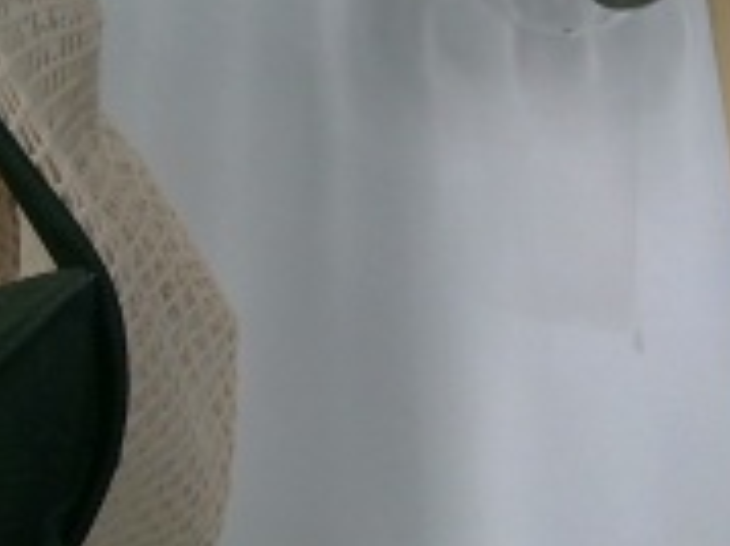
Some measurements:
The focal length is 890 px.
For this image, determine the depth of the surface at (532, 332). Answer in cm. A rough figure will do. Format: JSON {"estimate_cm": 25}
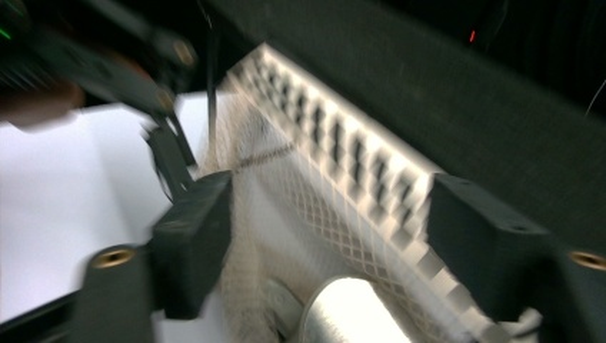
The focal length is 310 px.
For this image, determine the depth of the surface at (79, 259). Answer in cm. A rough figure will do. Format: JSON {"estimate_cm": 31}
